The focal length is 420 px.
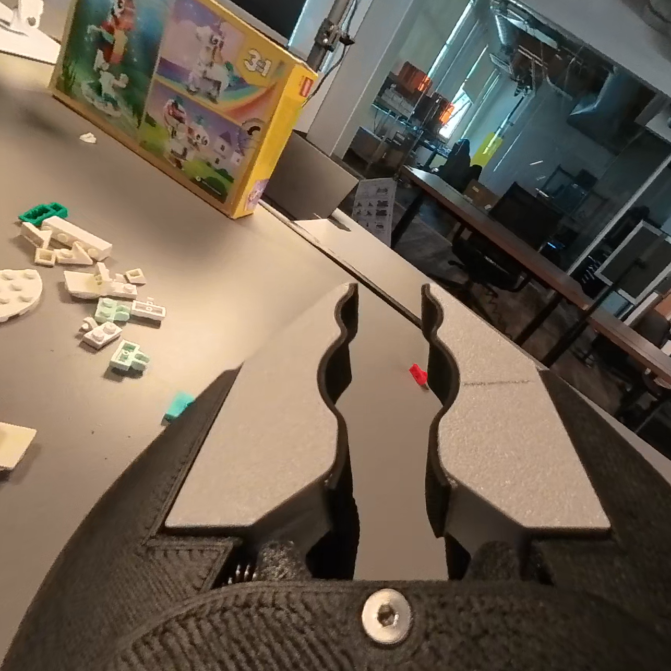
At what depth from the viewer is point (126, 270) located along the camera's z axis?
267 mm

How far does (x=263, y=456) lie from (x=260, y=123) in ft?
1.122

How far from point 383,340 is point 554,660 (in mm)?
319

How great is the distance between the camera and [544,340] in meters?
3.821

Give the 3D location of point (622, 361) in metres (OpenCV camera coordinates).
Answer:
(2.132, 0.192, 2.849)

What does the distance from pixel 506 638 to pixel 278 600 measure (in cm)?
2.7

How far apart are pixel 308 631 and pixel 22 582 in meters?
0.125

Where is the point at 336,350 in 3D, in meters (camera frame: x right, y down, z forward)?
(0.001, 0.003, 0.103)

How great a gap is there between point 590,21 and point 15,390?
541.1cm

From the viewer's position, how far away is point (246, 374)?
0.098 meters

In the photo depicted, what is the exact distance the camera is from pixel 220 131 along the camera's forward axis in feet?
1.202

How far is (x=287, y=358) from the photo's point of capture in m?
0.101

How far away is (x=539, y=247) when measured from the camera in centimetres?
285.6

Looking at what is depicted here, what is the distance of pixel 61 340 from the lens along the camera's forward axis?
8.14 inches

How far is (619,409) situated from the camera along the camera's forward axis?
1.835 m

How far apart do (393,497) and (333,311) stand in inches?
5.80

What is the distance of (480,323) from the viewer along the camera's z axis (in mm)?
107

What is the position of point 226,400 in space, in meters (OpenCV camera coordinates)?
(-0.021, 0.013, 0.091)
